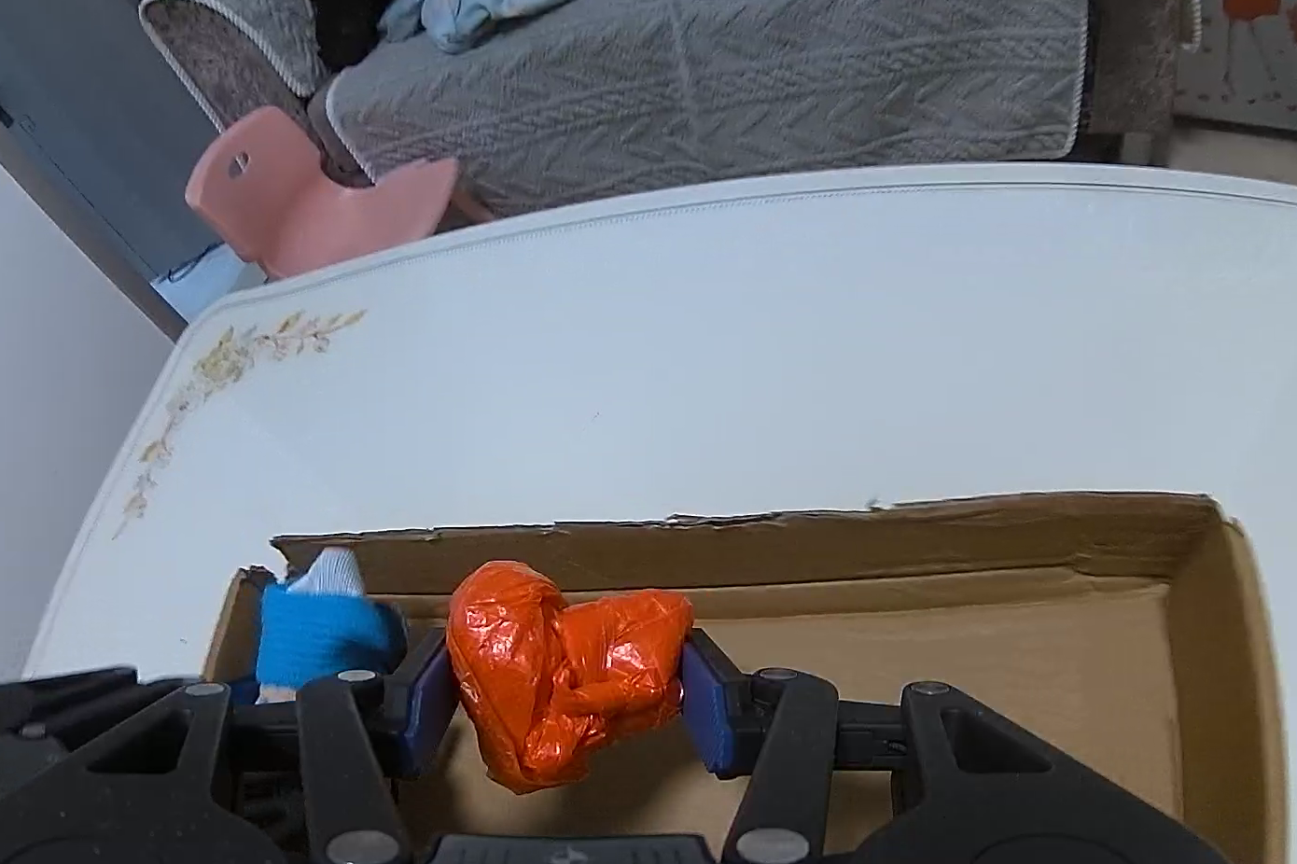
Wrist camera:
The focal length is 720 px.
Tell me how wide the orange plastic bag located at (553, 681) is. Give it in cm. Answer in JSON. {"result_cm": 4.2}
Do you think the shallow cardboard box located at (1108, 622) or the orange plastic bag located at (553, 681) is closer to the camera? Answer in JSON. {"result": "orange plastic bag"}
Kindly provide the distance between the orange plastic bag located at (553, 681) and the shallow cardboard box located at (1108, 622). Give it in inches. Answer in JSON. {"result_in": 6.1}
